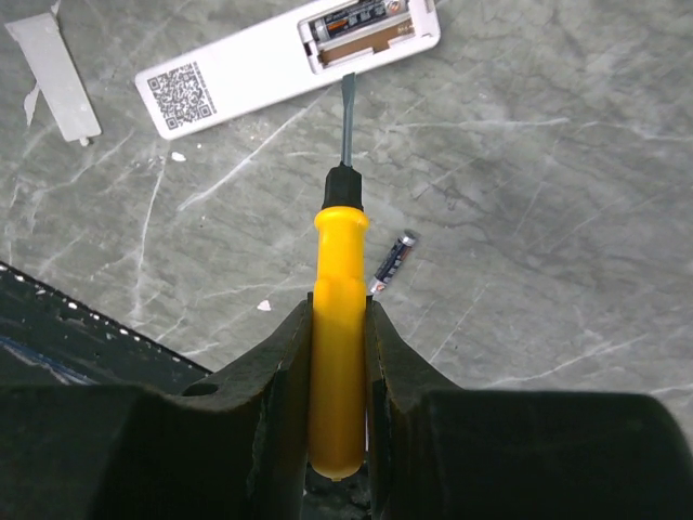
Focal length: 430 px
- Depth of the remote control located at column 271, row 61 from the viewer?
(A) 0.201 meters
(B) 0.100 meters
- (A) 0.201 meters
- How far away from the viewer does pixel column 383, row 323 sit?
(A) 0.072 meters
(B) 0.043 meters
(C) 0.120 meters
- (C) 0.120 meters
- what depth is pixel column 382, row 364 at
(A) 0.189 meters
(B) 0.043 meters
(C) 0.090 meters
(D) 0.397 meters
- (C) 0.090 meters
